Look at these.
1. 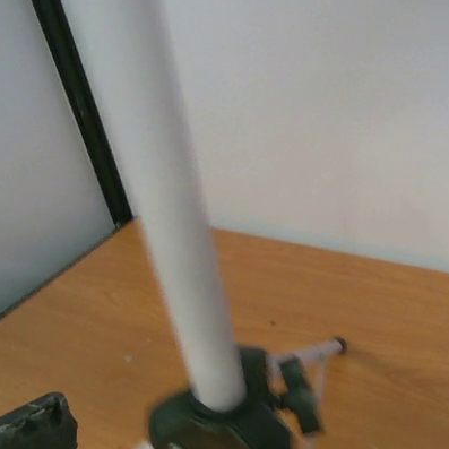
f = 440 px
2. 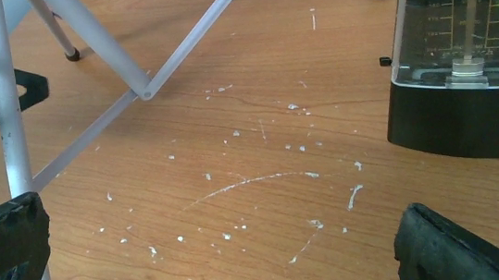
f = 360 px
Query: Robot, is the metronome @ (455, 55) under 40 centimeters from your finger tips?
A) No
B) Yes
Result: B) Yes
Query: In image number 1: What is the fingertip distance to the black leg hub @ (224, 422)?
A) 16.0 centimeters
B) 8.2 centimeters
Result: B) 8.2 centimeters
